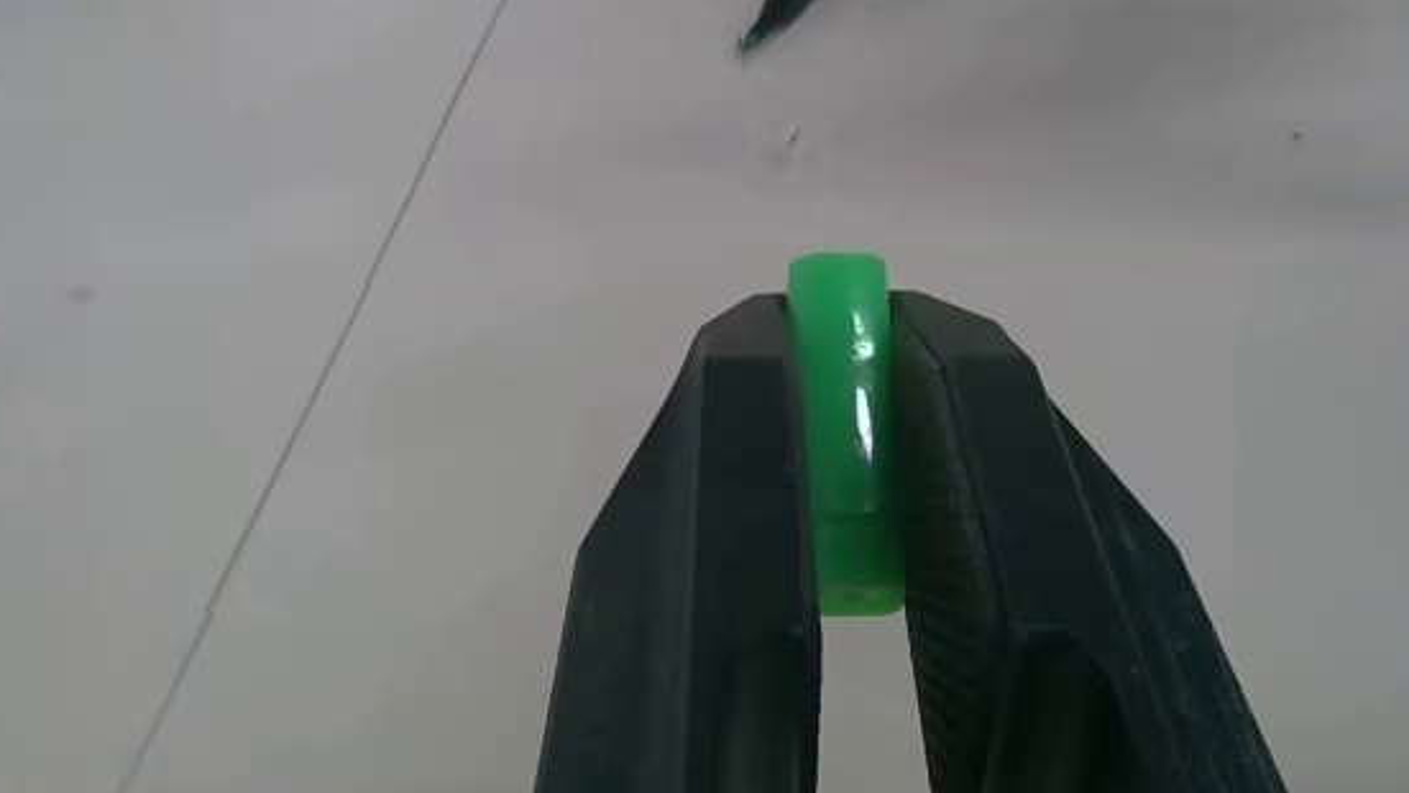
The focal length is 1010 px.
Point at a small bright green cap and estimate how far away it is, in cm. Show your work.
Position in the image: (845, 400)
Endpoints: (835, 255), (855, 615)
Apparent span = √((855 − 835)² + (615 − 255)²) = 361 px
True span ≈ 3.2 cm
Depth = focal length × true span / apparent span = 1010 × 3.2 / 361 = 9.0 cm
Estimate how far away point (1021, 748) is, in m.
0.063
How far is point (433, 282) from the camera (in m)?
0.259
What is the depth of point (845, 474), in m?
0.085
